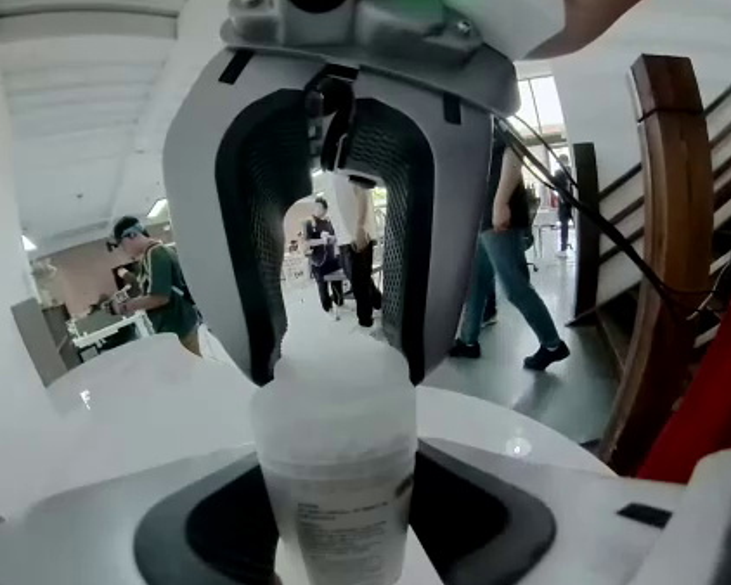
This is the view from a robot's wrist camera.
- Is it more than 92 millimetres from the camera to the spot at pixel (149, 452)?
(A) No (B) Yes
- B
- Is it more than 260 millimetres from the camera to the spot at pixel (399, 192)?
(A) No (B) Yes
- A
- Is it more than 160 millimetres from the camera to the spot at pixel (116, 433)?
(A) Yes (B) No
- A
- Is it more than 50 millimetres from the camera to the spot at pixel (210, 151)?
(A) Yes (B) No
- A
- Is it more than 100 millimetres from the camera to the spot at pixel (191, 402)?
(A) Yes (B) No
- A
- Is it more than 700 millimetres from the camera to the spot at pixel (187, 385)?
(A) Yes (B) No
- B
